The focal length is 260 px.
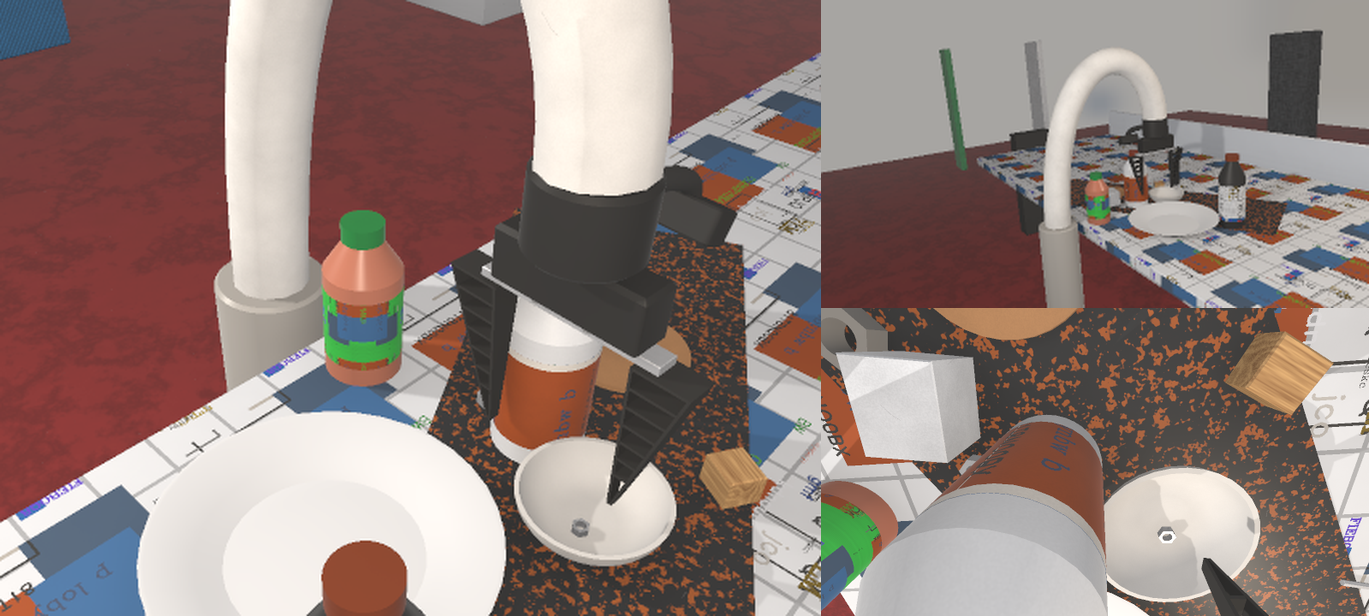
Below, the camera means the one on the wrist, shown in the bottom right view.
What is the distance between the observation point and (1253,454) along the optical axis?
156 millimetres

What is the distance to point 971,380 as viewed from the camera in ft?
0.446

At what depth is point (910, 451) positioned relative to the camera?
11.7 cm

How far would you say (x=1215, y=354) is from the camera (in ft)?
0.442

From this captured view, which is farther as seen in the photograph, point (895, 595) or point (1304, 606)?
point (1304, 606)

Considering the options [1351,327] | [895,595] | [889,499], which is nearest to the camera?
[895,595]

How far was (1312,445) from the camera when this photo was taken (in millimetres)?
154

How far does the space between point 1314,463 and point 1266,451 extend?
32mm

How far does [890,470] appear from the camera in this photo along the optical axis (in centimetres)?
16.4

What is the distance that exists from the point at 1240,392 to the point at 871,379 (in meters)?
0.171

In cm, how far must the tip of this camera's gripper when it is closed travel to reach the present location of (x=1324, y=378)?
14.6

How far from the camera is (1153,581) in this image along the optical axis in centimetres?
17.4

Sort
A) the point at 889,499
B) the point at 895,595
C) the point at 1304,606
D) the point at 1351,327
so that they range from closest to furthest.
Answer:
the point at 895,595 < the point at 1351,327 < the point at 889,499 < the point at 1304,606

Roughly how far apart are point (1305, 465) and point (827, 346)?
260 millimetres

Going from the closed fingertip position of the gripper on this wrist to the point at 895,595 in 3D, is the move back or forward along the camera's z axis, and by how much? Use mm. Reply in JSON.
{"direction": "back", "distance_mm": 92}

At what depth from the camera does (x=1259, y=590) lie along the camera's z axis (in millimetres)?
201

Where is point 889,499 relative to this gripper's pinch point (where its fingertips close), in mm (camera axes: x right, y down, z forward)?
(-147, -30, 30)

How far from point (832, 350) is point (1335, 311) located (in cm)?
24.1

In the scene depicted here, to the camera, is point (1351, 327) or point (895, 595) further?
point (1351, 327)

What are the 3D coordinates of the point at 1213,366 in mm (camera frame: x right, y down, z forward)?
(61, -50, 137)

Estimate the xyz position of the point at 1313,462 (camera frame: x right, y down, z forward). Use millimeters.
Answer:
(131, 0, 158)

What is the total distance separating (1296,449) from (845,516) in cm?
26.2

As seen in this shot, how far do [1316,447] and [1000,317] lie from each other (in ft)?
0.614

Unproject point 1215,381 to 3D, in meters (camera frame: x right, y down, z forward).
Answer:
(0.064, -0.043, 0.140)

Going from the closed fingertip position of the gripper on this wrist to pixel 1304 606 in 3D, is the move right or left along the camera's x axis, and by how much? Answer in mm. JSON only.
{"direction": "right", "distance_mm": 151}

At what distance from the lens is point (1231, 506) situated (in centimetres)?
15.4

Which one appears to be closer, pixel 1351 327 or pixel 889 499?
pixel 1351 327
